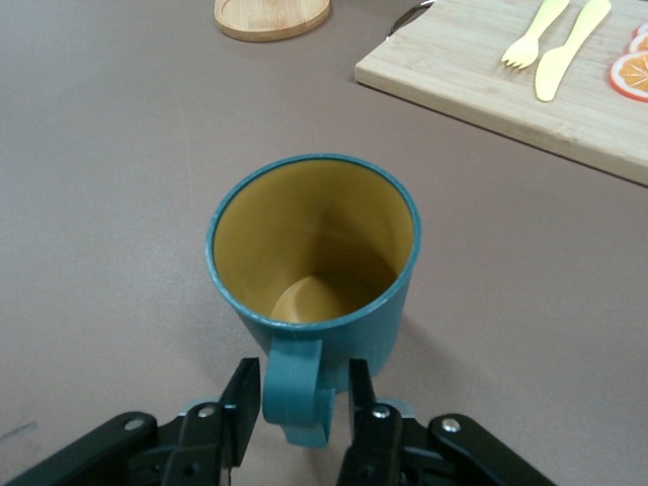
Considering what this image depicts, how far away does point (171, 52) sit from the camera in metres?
0.436

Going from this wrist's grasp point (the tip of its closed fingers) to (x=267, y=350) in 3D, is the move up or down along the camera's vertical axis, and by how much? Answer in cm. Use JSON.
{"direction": "up", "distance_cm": 1.9}

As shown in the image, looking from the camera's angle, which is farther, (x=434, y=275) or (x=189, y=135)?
(x=189, y=135)

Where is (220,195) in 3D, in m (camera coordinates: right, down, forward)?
(-0.082, -0.039, 0.300)

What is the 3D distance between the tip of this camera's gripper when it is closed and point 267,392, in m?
0.037

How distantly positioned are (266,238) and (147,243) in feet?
0.404

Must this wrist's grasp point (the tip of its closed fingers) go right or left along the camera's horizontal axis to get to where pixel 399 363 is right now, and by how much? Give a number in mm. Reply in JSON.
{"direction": "right", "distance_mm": 50}

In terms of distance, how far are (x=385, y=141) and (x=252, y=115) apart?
124 mm

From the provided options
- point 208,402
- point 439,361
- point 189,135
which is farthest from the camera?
point 189,135

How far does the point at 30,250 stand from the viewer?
0.927ft

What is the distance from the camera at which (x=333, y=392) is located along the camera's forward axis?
198mm

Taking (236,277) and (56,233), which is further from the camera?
(56,233)

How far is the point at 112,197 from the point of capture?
0.308 meters

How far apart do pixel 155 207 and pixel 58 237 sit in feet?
0.238

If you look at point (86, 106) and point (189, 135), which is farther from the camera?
point (86, 106)

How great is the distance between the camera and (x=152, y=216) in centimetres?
29.3

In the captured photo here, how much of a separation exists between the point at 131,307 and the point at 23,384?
0.069 metres

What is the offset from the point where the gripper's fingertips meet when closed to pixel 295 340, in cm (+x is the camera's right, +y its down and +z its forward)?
(-0.1, -3.0, -2.9)

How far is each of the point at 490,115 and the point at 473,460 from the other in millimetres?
283

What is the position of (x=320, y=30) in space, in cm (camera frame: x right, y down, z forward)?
(-0.8, -24.3, 43.7)

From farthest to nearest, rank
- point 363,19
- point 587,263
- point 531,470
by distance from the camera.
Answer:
point 363,19, point 587,263, point 531,470

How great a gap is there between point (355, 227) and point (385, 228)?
0.071ft

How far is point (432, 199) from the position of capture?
281 mm

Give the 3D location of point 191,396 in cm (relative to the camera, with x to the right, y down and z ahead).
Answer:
(-7.4, 8.1, 21.3)

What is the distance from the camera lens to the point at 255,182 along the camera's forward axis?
0.565 feet

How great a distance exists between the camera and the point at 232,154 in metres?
0.327

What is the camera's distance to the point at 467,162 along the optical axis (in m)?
0.300
